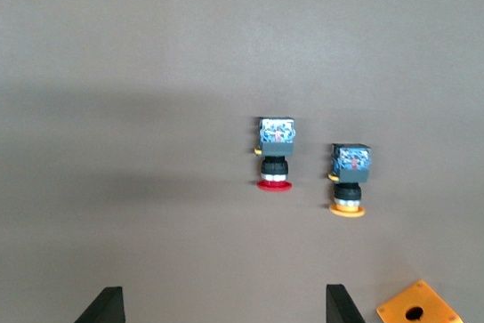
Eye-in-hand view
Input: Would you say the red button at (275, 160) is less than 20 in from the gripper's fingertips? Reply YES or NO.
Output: YES
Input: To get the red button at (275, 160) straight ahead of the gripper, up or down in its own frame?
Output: up
